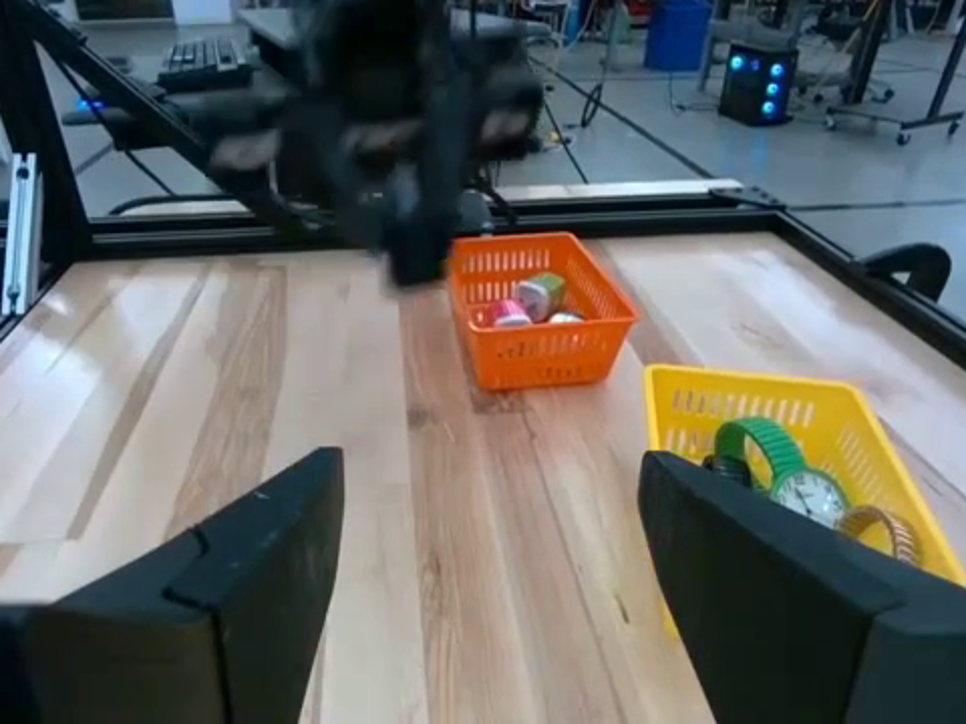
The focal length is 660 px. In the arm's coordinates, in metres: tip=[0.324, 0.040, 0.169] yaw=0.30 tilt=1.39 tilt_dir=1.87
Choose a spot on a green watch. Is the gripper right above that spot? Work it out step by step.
Green watch: pixel (803, 489)
Where the gripper would land: below the image
Error right in the image ~ 0.167 m
Error up in the image ~ 0.158 m
Image right, in the arm's axes = (cos(yaw), sin(yaw)) = (cos(0.30), sin(0.30)) = (0.955, 0.296)
Image up, in the arm's axes = (-sin(yaw), cos(yaw)) = (-0.296, 0.955)
Move = error right * image right + error up * image up = 0.167 * (0.955, 0.296) + 0.158 * (-0.296, 0.955) = (0.113, 0.200) m
Target = tip + move = (0.324, 0.040) + (0.113, 0.200) = (0.437, 0.240) m
Length of the move = sqrt(0.113**2 + 0.200**2) = 0.230 m
Lined up (within 0.02 m)? 0.230 >= 0.02, so no
